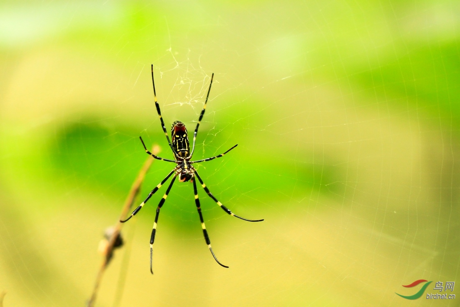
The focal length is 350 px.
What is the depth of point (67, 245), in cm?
11.0
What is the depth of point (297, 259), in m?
0.13
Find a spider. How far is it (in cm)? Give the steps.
Position in the image: (182, 170)
Edges: (151, 65), (217, 262)
Apparent span = sqrt((217 - 151)^2 + (262 - 65)^2) = 208 px
Physical span ≈ 7.4 cm
Depth = focal length * physical span / apparent span = 350 * 7.4 / 208 = 12.5 cm
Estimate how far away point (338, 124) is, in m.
0.12
